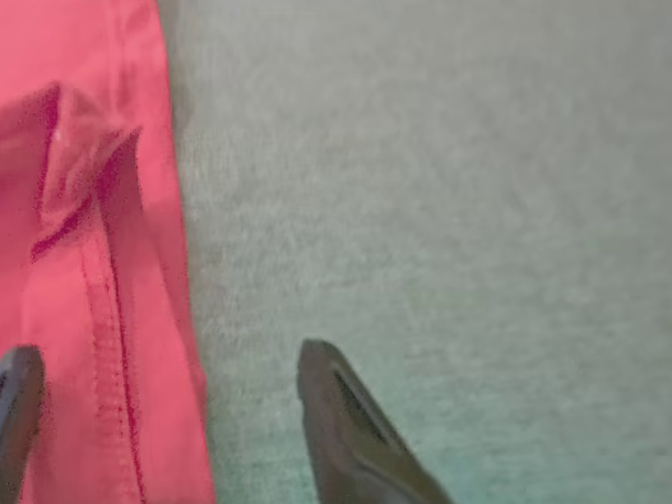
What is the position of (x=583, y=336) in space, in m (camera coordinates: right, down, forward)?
(0.051, 0.018, 0.150)

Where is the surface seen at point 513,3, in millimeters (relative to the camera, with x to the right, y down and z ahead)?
(55, -81, 236)

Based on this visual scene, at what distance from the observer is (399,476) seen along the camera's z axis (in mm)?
81

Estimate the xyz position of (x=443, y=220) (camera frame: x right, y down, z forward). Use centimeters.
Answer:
(2.4, -0.7, 16.5)

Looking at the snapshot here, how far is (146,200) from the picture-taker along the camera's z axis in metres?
0.144

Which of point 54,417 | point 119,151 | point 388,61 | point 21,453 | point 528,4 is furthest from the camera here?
point 528,4

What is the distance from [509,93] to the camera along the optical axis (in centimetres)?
20.0

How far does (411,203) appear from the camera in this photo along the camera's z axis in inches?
6.57

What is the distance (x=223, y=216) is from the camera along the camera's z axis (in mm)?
156

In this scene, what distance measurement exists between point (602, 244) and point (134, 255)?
109 mm

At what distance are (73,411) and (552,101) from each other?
0.516ft

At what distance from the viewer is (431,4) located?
0.753 ft

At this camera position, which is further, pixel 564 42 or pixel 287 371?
pixel 564 42

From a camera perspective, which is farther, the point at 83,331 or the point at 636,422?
the point at 636,422

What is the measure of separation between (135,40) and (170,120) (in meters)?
0.035

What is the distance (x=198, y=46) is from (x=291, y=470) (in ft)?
0.461

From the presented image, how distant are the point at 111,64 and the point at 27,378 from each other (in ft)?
0.357

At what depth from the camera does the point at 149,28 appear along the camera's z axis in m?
0.186

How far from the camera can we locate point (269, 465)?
0.119m

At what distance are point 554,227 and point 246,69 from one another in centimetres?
9.6

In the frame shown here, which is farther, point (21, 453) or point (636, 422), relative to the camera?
point (636, 422)

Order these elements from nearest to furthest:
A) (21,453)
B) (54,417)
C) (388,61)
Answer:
1. (21,453)
2. (54,417)
3. (388,61)

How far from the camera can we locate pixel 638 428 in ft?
0.453
